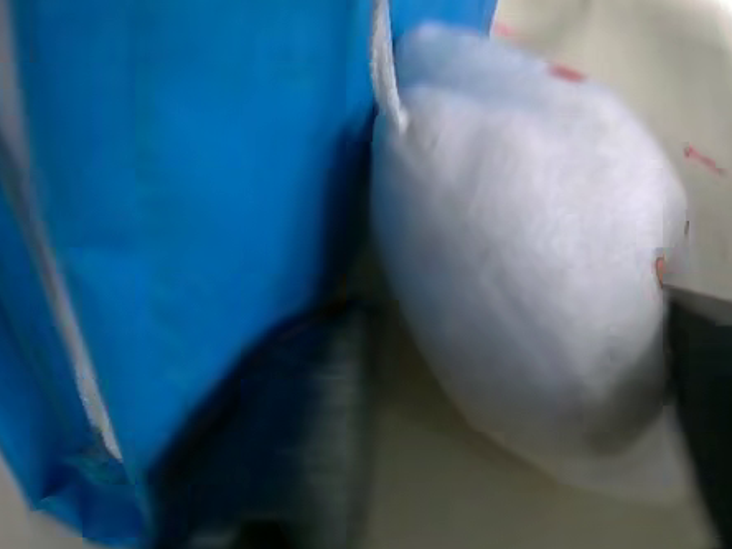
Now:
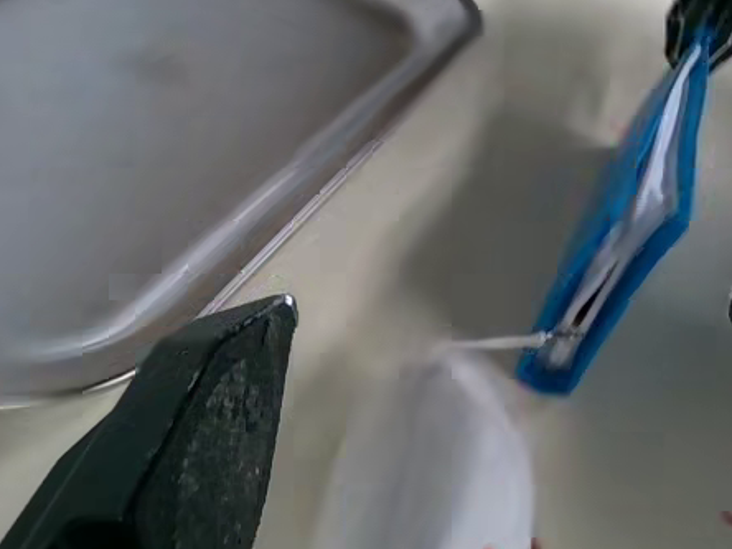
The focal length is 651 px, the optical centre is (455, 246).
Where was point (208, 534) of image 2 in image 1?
on the gripper
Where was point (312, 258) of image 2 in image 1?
out of view
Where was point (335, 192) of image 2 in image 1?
out of view
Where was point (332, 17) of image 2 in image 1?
out of view
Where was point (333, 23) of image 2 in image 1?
out of view
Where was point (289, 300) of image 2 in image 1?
on the gripper
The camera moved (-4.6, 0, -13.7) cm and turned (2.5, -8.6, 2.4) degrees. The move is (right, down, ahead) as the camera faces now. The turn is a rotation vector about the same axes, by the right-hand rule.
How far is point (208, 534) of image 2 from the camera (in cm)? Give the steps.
Same point in image 1: it moves with the camera, so can't triangulate
Estimated depth ≈ 6.7 cm
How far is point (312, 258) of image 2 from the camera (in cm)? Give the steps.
Same point in image 1: out of view, so can't triangulate
Estimated depth ≈ 22.9 cm
